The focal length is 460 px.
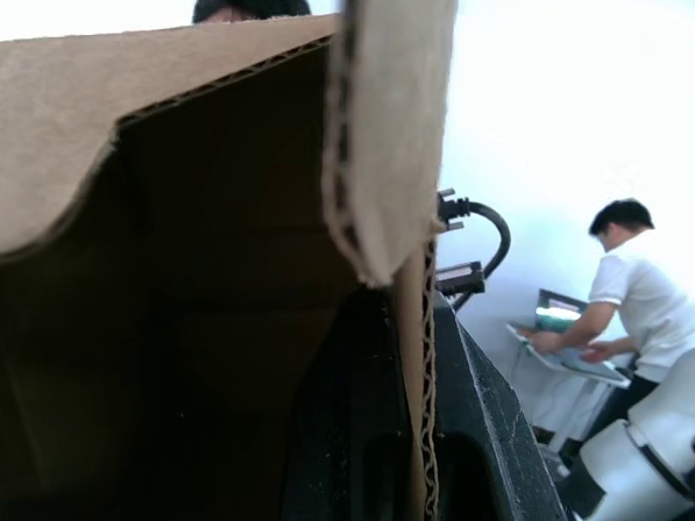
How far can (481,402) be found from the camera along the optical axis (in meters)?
0.064

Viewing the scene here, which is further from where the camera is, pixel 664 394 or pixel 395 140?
pixel 664 394

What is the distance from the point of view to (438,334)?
7.2cm

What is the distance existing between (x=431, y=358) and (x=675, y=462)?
0.313m

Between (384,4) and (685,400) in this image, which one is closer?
(384,4)

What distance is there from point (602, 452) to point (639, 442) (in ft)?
0.079

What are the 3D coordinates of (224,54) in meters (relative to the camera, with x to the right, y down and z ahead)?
(-0.017, -0.028, 0.062)

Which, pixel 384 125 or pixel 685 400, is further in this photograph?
pixel 685 400

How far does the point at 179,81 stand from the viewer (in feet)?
0.191

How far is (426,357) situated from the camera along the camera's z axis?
6.4 cm

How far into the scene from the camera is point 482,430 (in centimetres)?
6.1

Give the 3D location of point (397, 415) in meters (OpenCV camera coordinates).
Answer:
(0.007, 0.021, 0.062)

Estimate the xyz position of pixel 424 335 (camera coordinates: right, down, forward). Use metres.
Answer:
(0.011, 0.010, 0.065)

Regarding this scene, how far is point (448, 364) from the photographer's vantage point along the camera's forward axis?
68 mm

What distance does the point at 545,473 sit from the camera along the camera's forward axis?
6.1cm

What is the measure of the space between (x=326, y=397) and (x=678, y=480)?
0.321m

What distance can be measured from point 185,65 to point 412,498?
66 mm

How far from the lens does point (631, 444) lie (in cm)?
30.2

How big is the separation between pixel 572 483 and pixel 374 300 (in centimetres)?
31.0

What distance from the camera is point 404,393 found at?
2.56 inches
